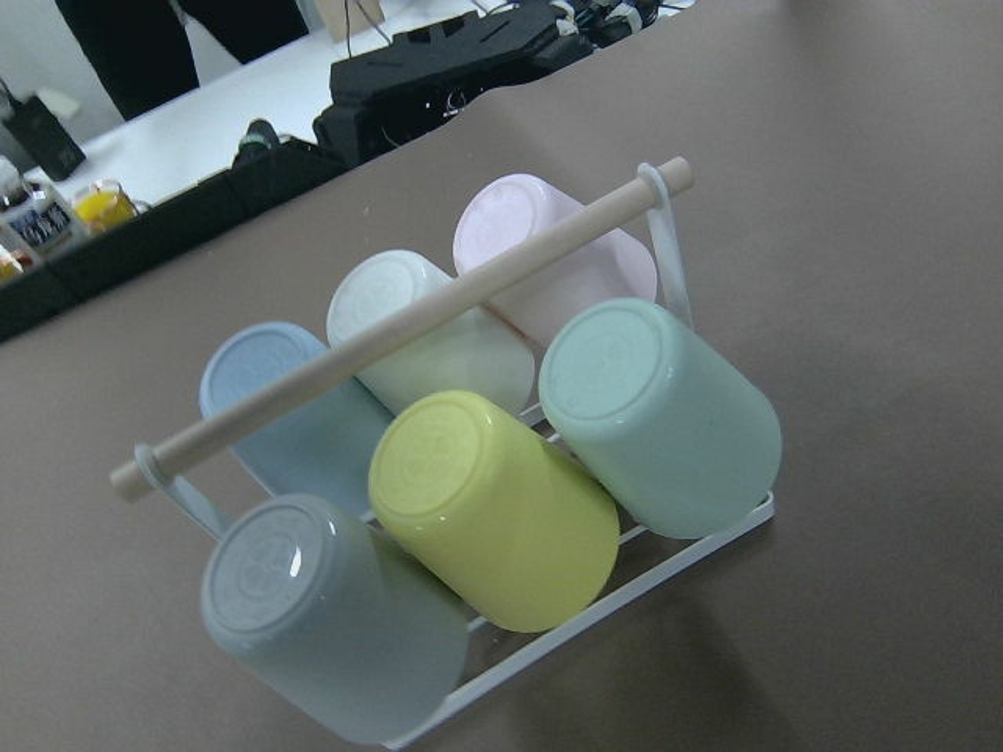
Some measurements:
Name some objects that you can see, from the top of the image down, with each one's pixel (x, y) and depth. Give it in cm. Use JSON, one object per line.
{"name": "yellow cup", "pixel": [104, 204], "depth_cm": 79.0}
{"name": "pale pink cup", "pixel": [511, 209], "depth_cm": 32.5}
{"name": "clear plastic bottle", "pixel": [35, 216], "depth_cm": 70.8}
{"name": "light blue cup", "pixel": [668, 426], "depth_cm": 24.3}
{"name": "light blue cup", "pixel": [325, 447], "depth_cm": 31.7}
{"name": "white cup rack", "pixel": [160, 467], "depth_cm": 26.9}
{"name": "yellow cup", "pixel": [516, 527], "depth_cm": 24.6}
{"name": "light blue cup", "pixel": [315, 602], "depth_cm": 23.0}

